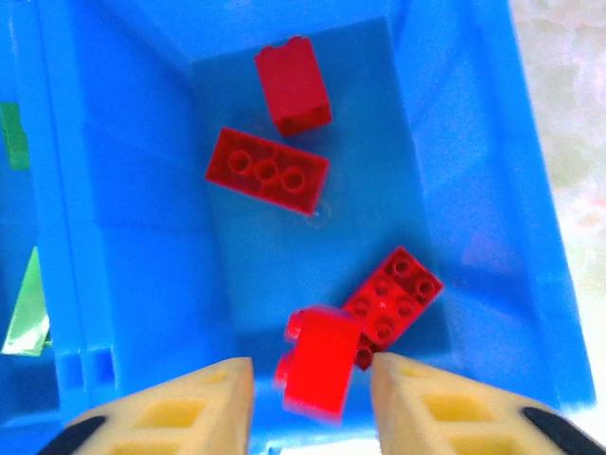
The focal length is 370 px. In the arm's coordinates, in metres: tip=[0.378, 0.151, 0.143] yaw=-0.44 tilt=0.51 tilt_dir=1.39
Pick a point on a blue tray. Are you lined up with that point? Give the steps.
Blue tray: pixel (175, 274)
Going straight down, the gripper lands at: (317, 360)
Error right in the picture ≈ -0.072 m
Error up in the picture ≈ 0.020 m
Picture right, in the arm's axes = (cos(yaw), sin(yaw)) = (cos(-0.44), sin(-0.44)) = (0.905, -0.426)
Picture up, in the arm's axes = (-sin(yaw), cos(yaw)) = (0.426, 0.905)
Move = error right × picture right + error up × picture up = -0.072 × (0.905, -0.426) + 0.020 × (0.426, 0.905) = (-0.057, 0.049) m
Target = tip + move = (0.378, 0.151) + (-0.057, 0.049) = (0.321, 0.200) m
Distance to move = √((-0.057)² + 0.049²) = 0.075 m
Lined up (within 0.02 m)? 0.075 ≥ 0.02, so no
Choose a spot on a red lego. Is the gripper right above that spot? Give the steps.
Red lego: pixel (285, 175)
Going straight down, the gripper lands at: (317, 360)
Error right in the picture ≈ -0.028 m
Error up in the picture ≈ 0.073 m
Picture right, in the arm's axes = (cos(yaw), sin(yaw)) = (cos(-0.44), sin(-0.44)) = (0.905, -0.426)
Picture up, in the arm's axes = (-sin(yaw), cos(yaw)) = (0.426, 0.905)
Move = error right × picture right + error up × picture up = -0.028 × (0.905, -0.426) + 0.073 × (0.426, 0.905) = (0.006, 0.078) m
Target = tip + move = (0.378, 0.151) + (0.006, 0.078) = (0.384, 0.229) m
Distance to move = √(0.006² + 0.078²) = 0.078 m
Lined up (within 0.02 m)? 0.078 ≥ 0.02, so no
